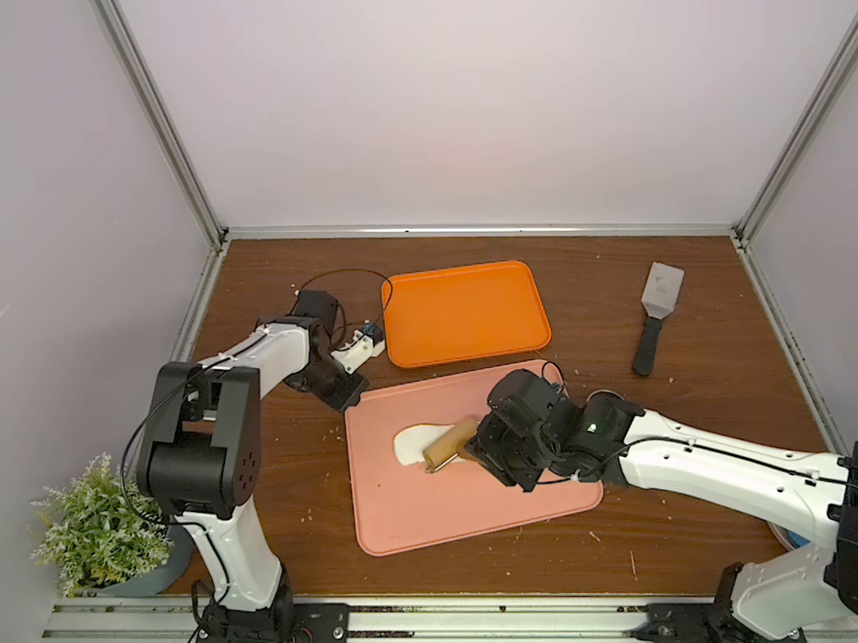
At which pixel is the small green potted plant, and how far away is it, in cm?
(105, 532), 66.9 cm
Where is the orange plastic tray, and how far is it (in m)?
(469, 314), 1.129 m
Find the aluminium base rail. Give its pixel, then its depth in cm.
(384, 637), 75.9 cm
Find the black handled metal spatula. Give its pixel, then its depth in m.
(660, 293), 1.124 m
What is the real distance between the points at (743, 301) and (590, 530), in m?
0.583
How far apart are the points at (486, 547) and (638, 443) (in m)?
0.393
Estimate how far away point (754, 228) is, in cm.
123.5
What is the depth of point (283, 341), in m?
0.665
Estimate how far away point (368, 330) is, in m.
0.912
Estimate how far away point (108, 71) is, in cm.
92.9
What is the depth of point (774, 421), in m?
0.960
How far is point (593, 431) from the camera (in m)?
0.573
